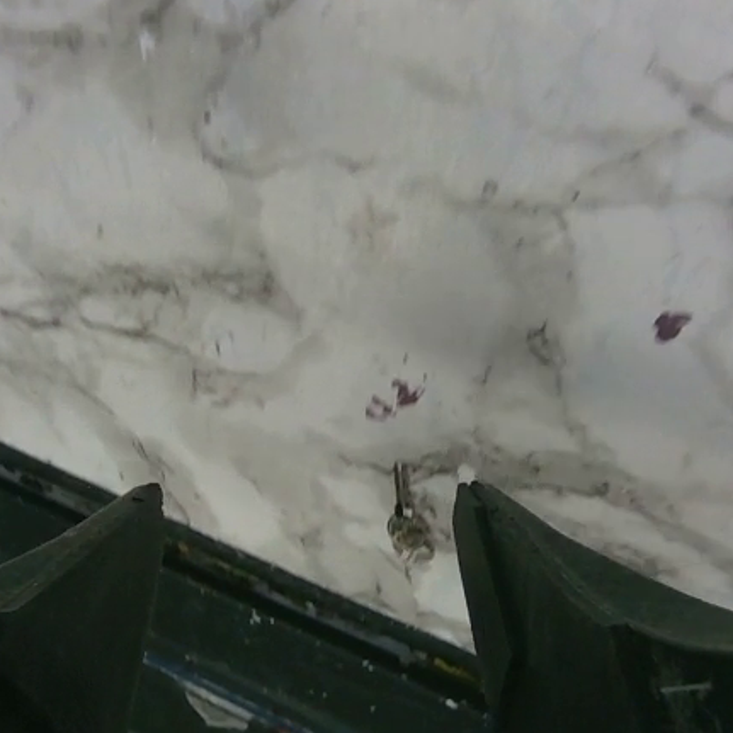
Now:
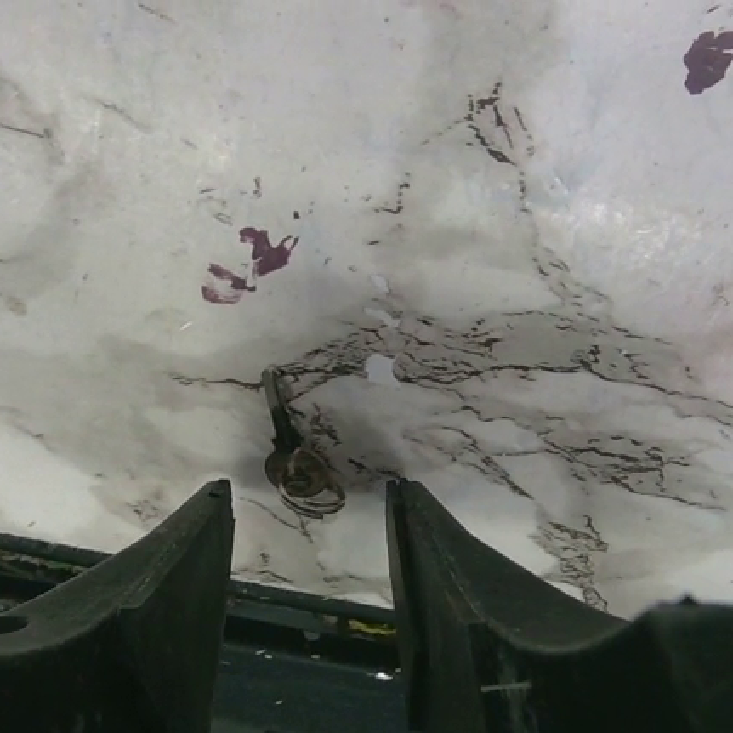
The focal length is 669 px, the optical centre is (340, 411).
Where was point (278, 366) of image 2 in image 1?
[404, 461]
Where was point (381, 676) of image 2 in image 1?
[450, 703]
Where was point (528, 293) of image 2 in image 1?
[561, 441]
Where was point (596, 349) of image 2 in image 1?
[607, 483]
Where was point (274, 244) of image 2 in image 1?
[411, 390]
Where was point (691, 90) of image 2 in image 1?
[659, 341]
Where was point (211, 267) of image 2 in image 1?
[373, 398]
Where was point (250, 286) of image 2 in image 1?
[393, 412]
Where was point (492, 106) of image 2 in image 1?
[541, 335]
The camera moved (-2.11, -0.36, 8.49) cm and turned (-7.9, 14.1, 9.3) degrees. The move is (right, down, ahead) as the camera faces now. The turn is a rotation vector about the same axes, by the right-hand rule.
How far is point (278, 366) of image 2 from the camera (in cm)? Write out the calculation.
Same point in image 1: (404, 461)
Lens distortion: small
With the camera's turn undone = (404, 461) rotated by (7.9, -14.1, -9.3) degrees = (239, 371)
Parallax in x = 239 - 278 = -39 px
Pixels from centre = 239 - 340 = -101 px
Depth = (focal length * move right - pixels from centre * move ahead) / parallax = (669 * (-2.11) - (-101) * 8.49) / (-39) = (-1411.59 - (-857.49)) / (-39) = -554.1 / (-39) = 14.2 cm
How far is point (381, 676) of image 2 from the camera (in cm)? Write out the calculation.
Same point in image 1: (450, 703)
Lens distortion: small
With the camera's turn undone = (450, 703) rotated by (7.9, -14.1, -9.3) degrees = (319, 588)
Parallax in y = 588 - 676 = -88 px
Pixels from centre = 588 - 411 = 177 px
Depth = (focal length * move down - pixels from centre * move ahead) / parallax = (669 * (-0.36) - 177 * 8.49) / (-88) = (-240.84 - 1502.73) / (-88) = -1743.57 / (-88) = 19.8 cm
